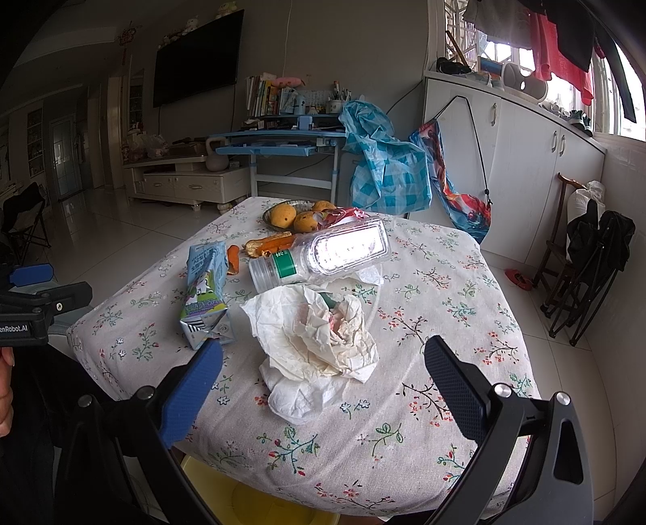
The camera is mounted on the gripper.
I'm wondering how far the point at (170, 185) is from the point at (498, 99). Report lengths in m. -> 2.359 m
I'm wondering how far the point at (478, 192) is from the point at (359, 115). Report lengths in m. -> 0.780 m
I'm wondering how far the point at (438, 237) is from the point at (327, 366). Report lengths in m. -> 0.377 m
Quick one: depth of the point at (498, 99)? Report lengths in m. -> 0.787 m
The point at (478, 192) or the point at (170, 185): which one is nearer the camera? -> The point at (478, 192)
I want to know how far the point at (327, 366) is from the camera. Report lengths in m. -> 0.193 m
